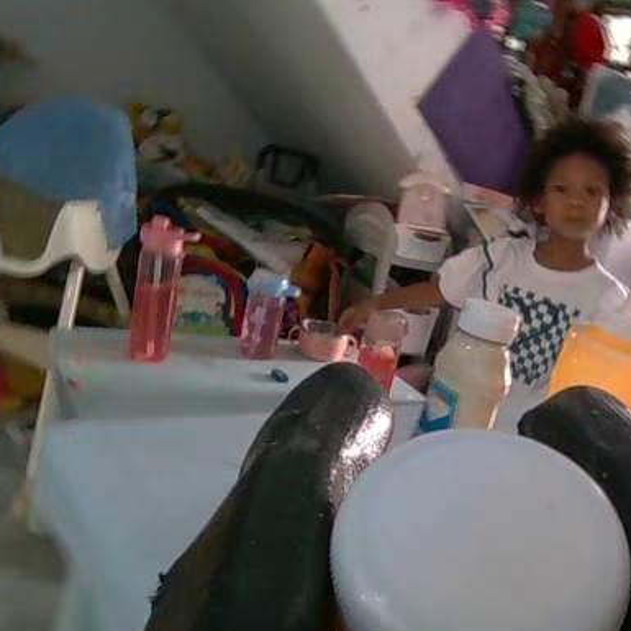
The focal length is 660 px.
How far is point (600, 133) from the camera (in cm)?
108.8
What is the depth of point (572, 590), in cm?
6.1
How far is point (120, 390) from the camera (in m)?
1.044
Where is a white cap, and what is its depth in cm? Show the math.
Location: (481, 581)
Endpoints: (335, 590), (628, 590)
Span in the image = 628 - 335 = 293 px
Physical span ≈ 2.8 cm
Depth = focal length × physical span / span in the image = 660 × 2.8 / 293 = 6.3 cm
